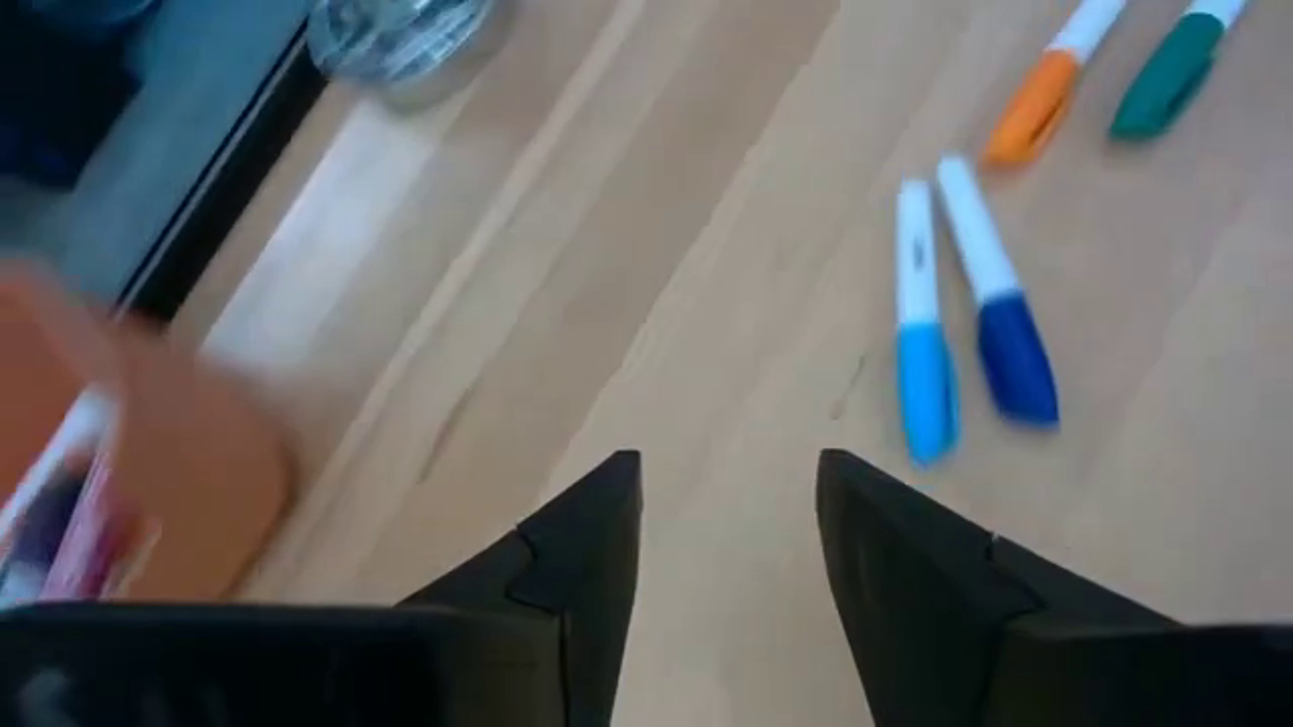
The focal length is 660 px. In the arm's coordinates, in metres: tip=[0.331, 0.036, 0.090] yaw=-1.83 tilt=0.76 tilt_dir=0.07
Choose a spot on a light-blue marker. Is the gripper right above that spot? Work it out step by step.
Light-blue marker: pixel (920, 322)
Where the gripper would land: (785, 543)
Gap right in the picture ≈ 0.045 m
Gap up in the picture ≈ 0.061 m
Picture right, in the arm's axes = (cos(yaw), sin(yaw)) = (cos(-1.83), sin(-1.83)) = (-0.256, -0.967)
Picture up, in the arm's axes = (-sin(yaw), cos(yaw)) = (0.967, -0.256)
Move = gap right × picture right + gap up × picture up = 0.045 × (-0.256, -0.967) + 0.061 × (0.967, -0.256) = (0.047, -0.059) m
Target = tip + move = (0.331, 0.036) + (0.047, -0.059) = (0.378, -0.023) m
Distance to move = √(0.047² + (-0.059)²) = 0.075 m
Lined up (within 0.02 m)? 0.075 ≥ 0.02, so no
